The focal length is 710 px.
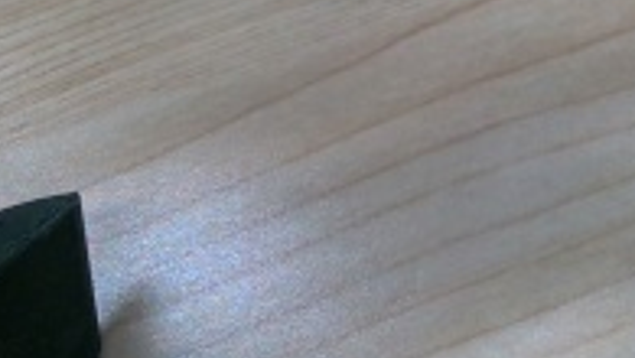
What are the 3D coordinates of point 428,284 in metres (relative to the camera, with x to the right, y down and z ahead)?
(0.019, 0.018, 0.120)

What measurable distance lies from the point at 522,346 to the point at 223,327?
49 mm

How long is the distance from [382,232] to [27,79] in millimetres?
81

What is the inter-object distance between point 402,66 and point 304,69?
0.020m

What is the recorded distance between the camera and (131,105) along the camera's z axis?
14.3 centimetres

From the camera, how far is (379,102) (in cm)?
13.9

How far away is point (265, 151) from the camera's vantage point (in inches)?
5.36

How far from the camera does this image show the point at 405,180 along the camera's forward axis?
0.129m

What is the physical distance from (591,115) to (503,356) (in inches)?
2.00

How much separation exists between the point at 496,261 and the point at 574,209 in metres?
0.018

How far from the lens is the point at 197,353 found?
0.385ft

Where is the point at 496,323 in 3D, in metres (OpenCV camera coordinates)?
(0.030, 0.024, 0.116)

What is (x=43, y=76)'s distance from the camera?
149 mm

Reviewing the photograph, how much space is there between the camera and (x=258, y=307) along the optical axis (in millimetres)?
119

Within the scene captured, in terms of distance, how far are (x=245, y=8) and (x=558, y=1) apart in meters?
0.067

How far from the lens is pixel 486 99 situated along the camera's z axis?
13.7cm

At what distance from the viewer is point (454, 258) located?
0.121 meters

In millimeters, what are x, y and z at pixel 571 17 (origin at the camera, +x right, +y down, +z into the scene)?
(54, -34, 146)
